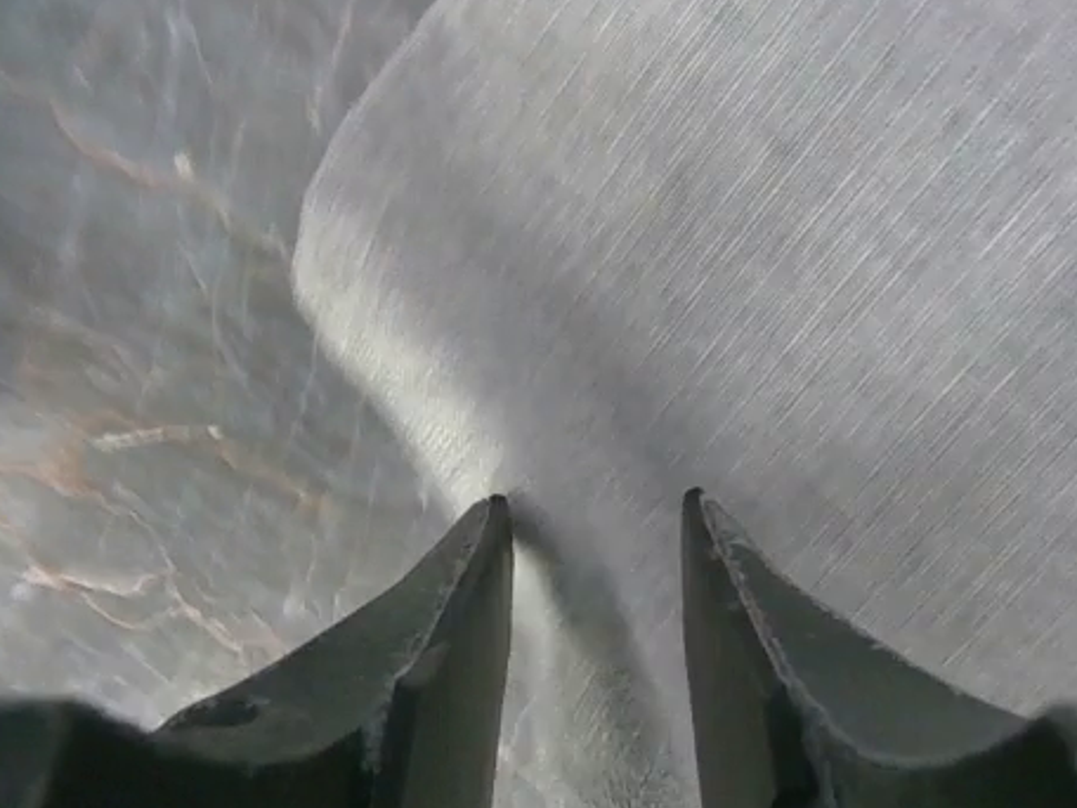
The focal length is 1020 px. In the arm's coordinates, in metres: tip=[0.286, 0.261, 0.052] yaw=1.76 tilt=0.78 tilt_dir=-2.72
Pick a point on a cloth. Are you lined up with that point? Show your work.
Cloth: pixel (976, 194)
Where the gripper would land, going straight down: (644, 471)
Gap right in the image ≈ 0.055 m
Gap up in the image ≈ 0.049 m
Image right, in the arm's axes = (cos(yaw), sin(yaw)) = (cos(1.76), sin(1.76)) = (-0.188, 0.982)
Image up, in the arm's axes = (-sin(yaw), cos(yaw)) = (-0.982, -0.188)
Move = gap right · image right + gap up · image up = 0.055 · (-0.188, 0.982) + 0.049 · (-0.982, -0.188) = (-0.058, 0.045) m
Target = tip + move = (0.286, 0.261) + (-0.058, 0.045) = (0.228, 0.306) m
Distance to move = √((-0.058)² + 0.045²) = 0.073 m
Lined up (within 0.02 m)? 0.073 ≥ 0.02, so no
